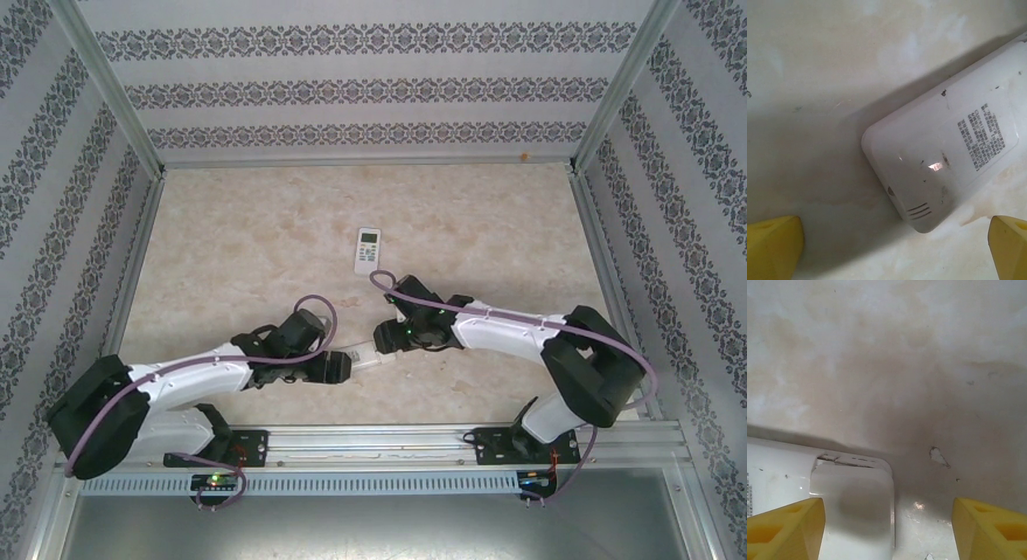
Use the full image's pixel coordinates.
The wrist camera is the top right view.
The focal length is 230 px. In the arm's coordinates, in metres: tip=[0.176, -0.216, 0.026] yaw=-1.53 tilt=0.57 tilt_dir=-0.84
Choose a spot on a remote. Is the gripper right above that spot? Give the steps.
Remote: at (955, 140)
Spot straight below the gripper: (881, 212)
Error right in the picture ≈ 0.026 m
Error up in the picture ≈ 0.035 m
Picture right, in the arm's axes = (cos(yaw), sin(yaw)) = (cos(-1.53), sin(-1.53)) = (0.041, -0.999)
Picture up, in the arm's axes = (-sin(yaw), cos(yaw)) = (0.999, 0.041)
Move = error right × picture right + error up × picture up = 0.026 × (0.041, -0.999) + 0.035 × (0.999, 0.041) = (0.036, -0.025) m
Target = tip + move = (0.176, -0.216) + (0.036, -0.025) = (0.212, -0.241) m
Length of the move = √(0.036² + (-0.025)²) = 0.044 m
Lined up (within 0.02 m)? 0.044 ≥ 0.02, so no
